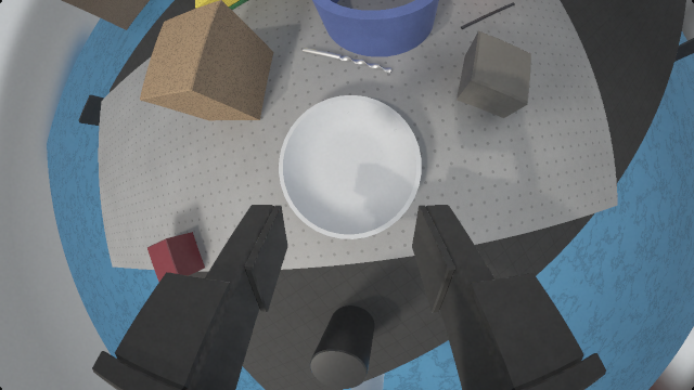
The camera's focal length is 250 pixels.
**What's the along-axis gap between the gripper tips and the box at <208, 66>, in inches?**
2.3 inches

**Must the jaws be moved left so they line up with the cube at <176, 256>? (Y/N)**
Y

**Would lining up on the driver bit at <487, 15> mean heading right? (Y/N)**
Y

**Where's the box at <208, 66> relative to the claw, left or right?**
left

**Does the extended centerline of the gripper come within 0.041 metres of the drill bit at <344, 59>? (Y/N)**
N

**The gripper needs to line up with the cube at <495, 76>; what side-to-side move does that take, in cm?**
right 8.5 centimetres

